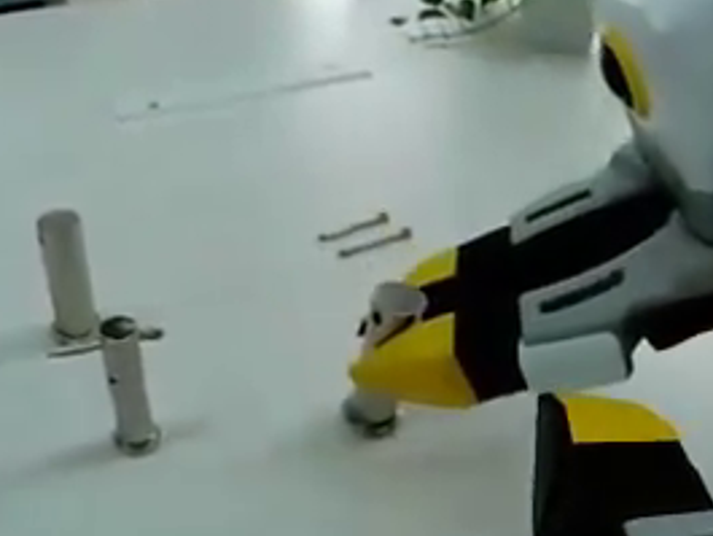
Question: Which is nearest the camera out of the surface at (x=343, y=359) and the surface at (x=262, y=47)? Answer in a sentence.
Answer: Measured from the camera, the closer of the surface at (x=343, y=359) and the surface at (x=262, y=47) is the surface at (x=343, y=359).

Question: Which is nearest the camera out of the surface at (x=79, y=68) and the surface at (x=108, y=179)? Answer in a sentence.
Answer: Measured from the camera, the closer of the surface at (x=79, y=68) and the surface at (x=108, y=179) is the surface at (x=108, y=179).

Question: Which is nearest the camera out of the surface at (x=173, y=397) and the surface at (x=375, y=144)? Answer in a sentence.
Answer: Measured from the camera, the closer of the surface at (x=173, y=397) and the surface at (x=375, y=144) is the surface at (x=173, y=397).

